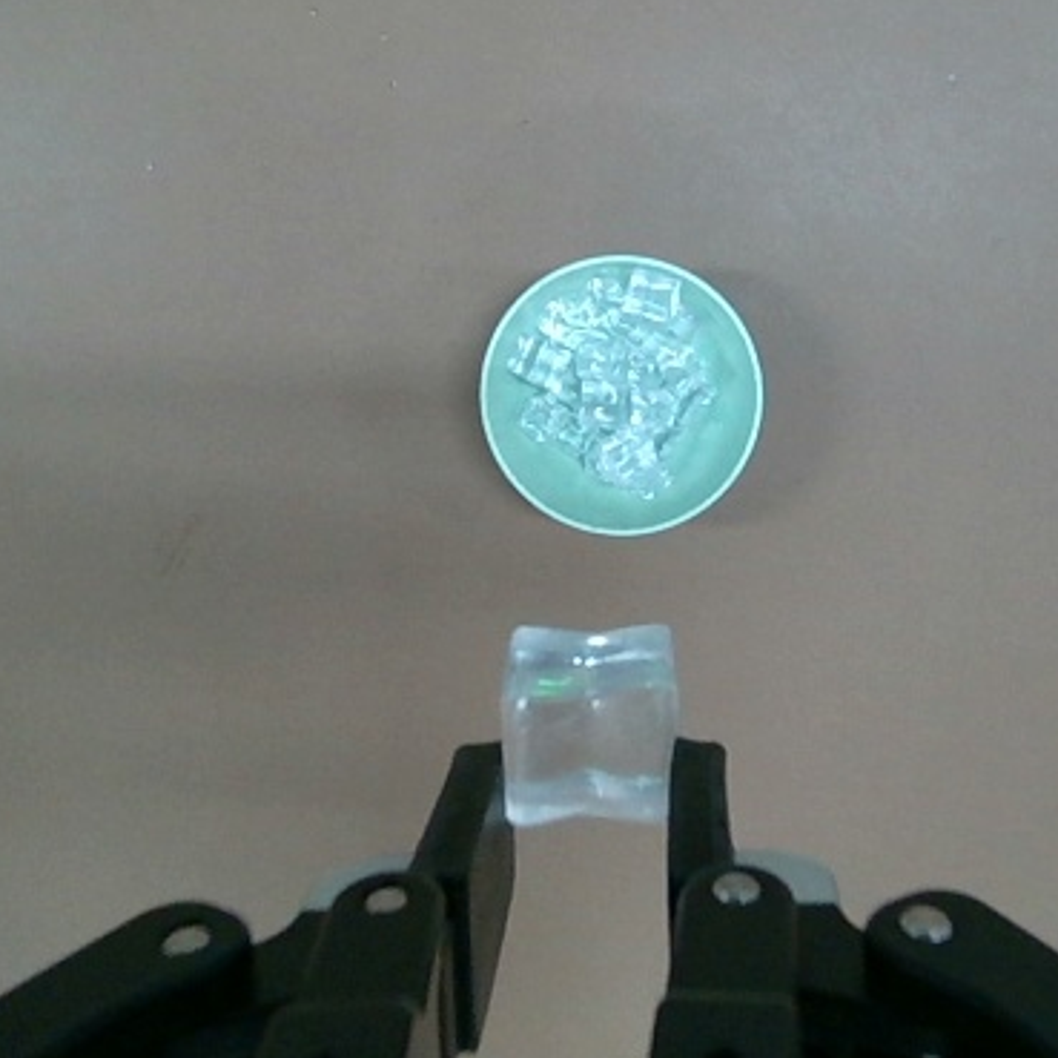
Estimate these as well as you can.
Checking: how far is the cube from my camera right now?
Its depth is about 170 mm.
To pick up the cube, how wide is it across?
Something like 27 mm.
